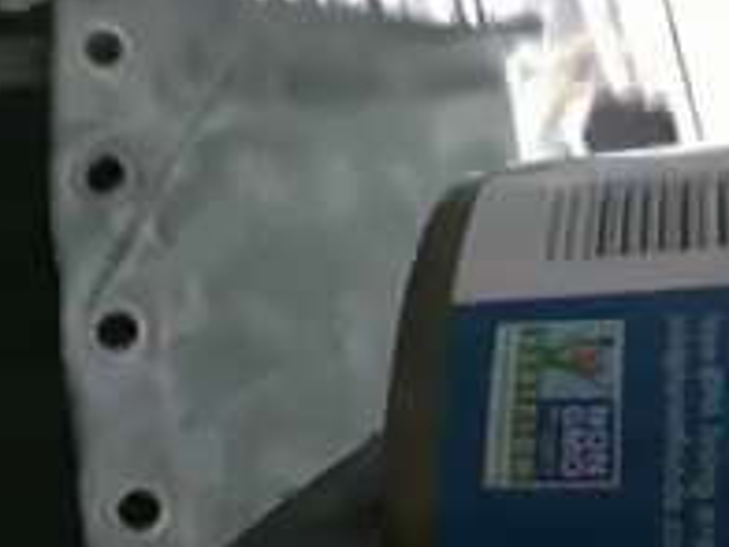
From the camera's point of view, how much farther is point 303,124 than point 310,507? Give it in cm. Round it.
118 cm
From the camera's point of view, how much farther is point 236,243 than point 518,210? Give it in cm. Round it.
112 cm
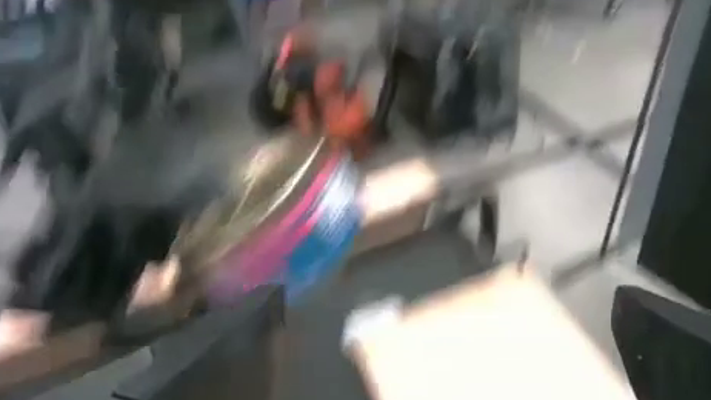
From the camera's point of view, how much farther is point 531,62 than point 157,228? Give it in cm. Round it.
272 cm
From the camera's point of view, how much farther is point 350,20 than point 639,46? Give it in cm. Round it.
102 cm
